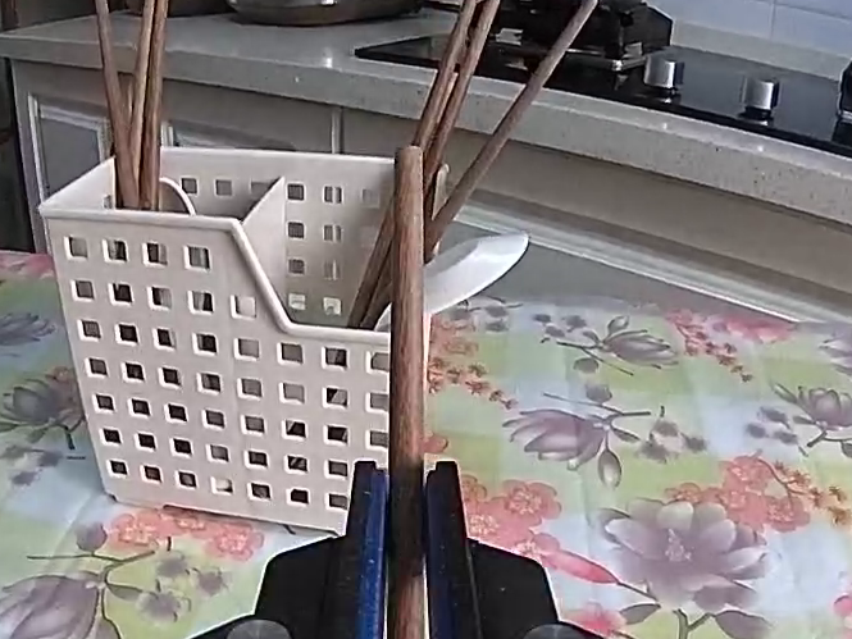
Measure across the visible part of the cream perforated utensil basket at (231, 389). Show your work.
True size ≈ 16.2 cm
Edge pixels: (210, 512), (217, 150)
Apparent size = √((217 - 210)² + (512 - 150)²) = 362 px
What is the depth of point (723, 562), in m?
0.33
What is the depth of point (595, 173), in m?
0.71
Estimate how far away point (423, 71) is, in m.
0.82
